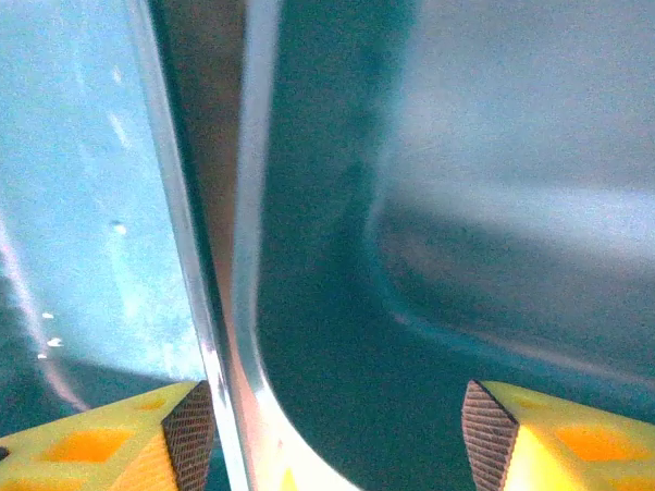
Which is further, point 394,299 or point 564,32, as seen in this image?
point 394,299

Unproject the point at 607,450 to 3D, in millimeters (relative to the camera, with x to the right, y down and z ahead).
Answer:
(45, 33, 67)

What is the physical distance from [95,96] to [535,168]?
0.151 m

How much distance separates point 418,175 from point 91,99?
121mm

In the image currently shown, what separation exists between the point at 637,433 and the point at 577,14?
9.6 cm

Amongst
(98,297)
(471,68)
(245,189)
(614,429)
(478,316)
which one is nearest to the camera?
(614,429)

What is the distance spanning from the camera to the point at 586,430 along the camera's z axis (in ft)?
0.225

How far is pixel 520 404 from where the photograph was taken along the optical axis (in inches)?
2.98

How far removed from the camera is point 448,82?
11.8 centimetres

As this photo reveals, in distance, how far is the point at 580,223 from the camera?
0.395 ft

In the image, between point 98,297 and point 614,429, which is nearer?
point 614,429

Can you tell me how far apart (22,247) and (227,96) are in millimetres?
138

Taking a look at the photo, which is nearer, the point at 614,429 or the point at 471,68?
the point at 614,429

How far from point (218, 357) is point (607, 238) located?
0.372 feet

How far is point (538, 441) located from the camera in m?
0.063

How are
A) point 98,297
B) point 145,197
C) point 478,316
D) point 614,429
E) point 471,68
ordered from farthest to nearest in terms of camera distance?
1. point 98,297
2. point 145,197
3. point 478,316
4. point 471,68
5. point 614,429

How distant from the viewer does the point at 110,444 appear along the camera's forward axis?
69 millimetres

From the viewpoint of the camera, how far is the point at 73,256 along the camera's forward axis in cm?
18.7

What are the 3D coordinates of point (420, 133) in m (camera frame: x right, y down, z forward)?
(0.027, -0.033, 0.125)

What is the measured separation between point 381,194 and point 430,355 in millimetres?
58

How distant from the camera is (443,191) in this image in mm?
129

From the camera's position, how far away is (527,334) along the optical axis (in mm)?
137

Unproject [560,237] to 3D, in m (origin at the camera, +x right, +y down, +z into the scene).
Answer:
(0.068, -0.002, 0.123)
